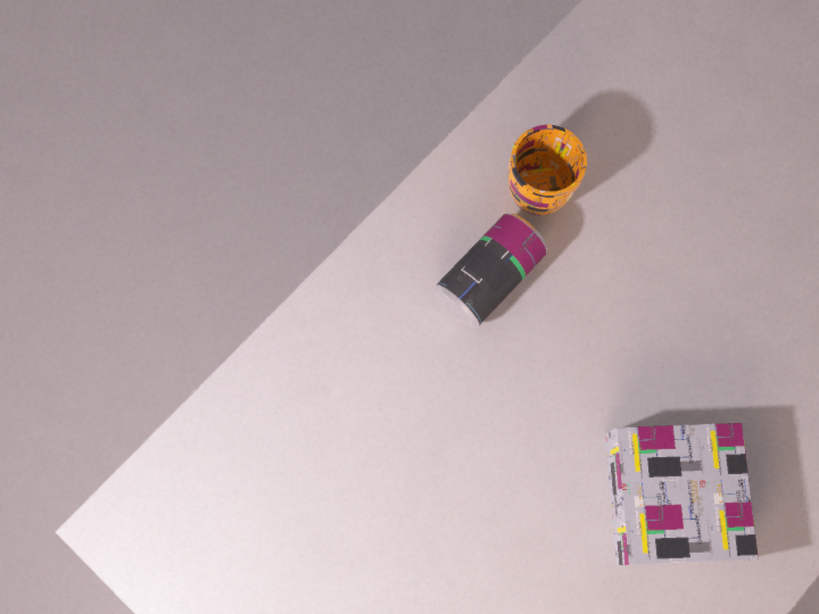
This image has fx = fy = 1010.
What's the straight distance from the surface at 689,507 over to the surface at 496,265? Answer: About 32.2 cm
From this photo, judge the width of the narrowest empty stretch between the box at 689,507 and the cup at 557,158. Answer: About 25.4 cm
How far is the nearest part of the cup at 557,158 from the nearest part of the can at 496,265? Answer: About 2.0 cm
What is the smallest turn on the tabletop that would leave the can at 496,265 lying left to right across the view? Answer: About 47 deg
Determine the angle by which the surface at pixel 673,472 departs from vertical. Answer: About 90 deg
